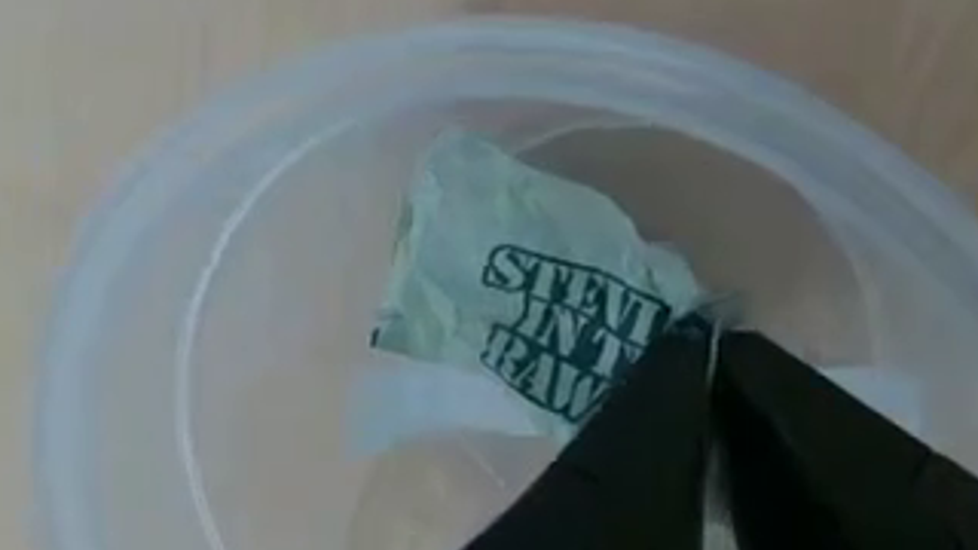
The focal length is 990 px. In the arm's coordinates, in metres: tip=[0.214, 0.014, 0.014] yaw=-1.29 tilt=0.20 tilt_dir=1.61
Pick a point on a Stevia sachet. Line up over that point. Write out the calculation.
Stevia sachet: at (511, 291)
Spot straight below the gripper: (723, 273)
Error right in the picture ≈ -0.027 m
Error up in the picture ≈ 0.000 m
Picture right, in the arm's axes = (cos(yaw), sin(yaw)) = (cos(-1.29), sin(-1.29)) = (0.277, -0.961)
Picture up, in the arm's axes = (-sin(yaw), cos(yaw)) = (0.961, 0.277)
Move = error right · picture right + error up · picture up = -0.027 · (0.277, -0.961) + 0.000 · (0.961, 0.277) = (-0.007, 0.026) m
New position = tip + move = (0.214, 0.014) + (-0.007, 0.026) = (0.207, 0.040) m
Length of the move = √((-0.007)² + 0.026²) = 0.027 m
Lined up to begin with (within 0.02 m)? 0.027 ≥ 0.02, so no
